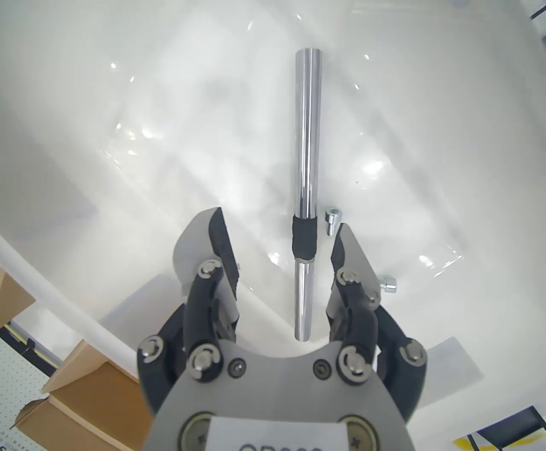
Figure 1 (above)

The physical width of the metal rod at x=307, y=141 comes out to 15 millimeters.
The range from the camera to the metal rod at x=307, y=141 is 127 millimeters.
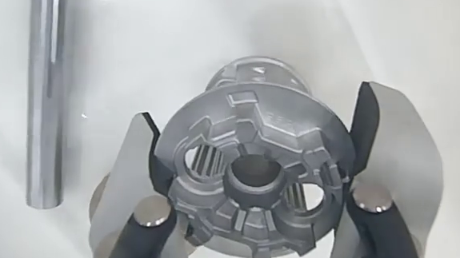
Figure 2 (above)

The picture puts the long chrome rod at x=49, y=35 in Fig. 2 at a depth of 155 millimeters.
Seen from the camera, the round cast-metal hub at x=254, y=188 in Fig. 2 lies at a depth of 111 millimeters.
